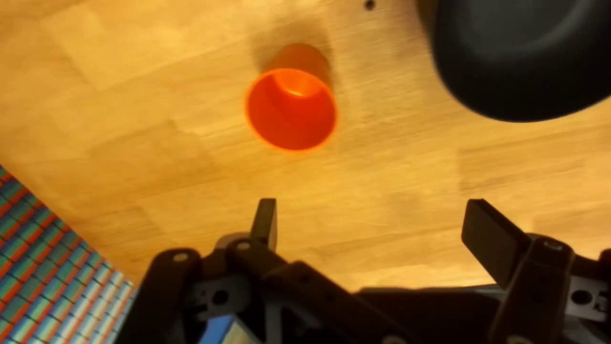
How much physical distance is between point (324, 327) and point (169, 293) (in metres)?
0.042

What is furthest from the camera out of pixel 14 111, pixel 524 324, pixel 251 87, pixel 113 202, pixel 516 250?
pixel 113 202

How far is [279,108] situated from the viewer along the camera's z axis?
343mm

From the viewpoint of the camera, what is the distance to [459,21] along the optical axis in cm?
29.5

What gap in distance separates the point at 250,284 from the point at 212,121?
322mm

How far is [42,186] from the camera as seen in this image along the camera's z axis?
496 mm

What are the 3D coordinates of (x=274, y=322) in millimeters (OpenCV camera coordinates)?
(-9, 41, 97)

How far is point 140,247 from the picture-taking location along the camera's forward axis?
568 millimetres

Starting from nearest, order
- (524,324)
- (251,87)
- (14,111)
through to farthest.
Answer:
(524,324)
(251,87)
(14,111)

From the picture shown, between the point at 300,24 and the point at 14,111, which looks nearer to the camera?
the point at 300,24

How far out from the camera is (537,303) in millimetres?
83

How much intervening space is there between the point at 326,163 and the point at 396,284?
10.45 inches

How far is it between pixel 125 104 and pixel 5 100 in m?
0.146

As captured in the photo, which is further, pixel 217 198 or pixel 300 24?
pixel 217 198

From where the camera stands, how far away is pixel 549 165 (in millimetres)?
391

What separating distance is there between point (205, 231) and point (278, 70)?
33.4 centimetres

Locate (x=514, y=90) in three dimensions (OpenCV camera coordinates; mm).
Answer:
(179, -72, 303)

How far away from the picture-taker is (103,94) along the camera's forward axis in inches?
15.43

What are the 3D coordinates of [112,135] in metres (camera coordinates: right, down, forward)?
(-0.237, -0.047, 0.427)

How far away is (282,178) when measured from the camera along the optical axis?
1.453ft

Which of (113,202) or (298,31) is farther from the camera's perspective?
(113,202)

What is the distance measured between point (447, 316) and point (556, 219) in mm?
450

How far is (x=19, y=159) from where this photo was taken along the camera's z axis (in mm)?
466
